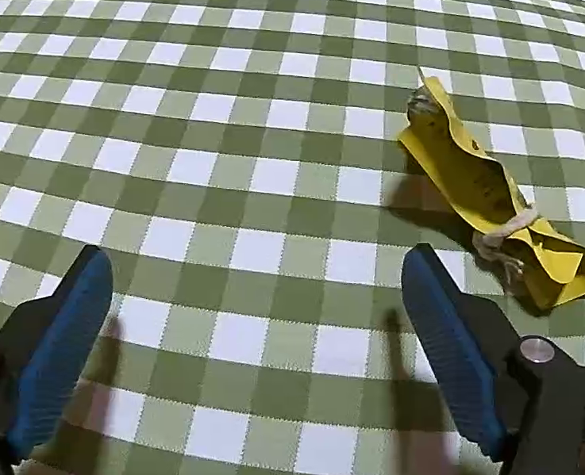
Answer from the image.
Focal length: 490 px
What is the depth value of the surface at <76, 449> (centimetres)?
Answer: The depth is 12 cm.
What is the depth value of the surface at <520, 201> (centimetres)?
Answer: Roughly 14 cm.
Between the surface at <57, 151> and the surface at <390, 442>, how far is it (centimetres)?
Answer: ~15 cm
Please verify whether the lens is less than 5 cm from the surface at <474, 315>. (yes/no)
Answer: No.
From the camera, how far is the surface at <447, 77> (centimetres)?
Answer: I'd say 19 cm.
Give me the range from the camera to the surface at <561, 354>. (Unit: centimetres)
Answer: Estimated at 8 cm.
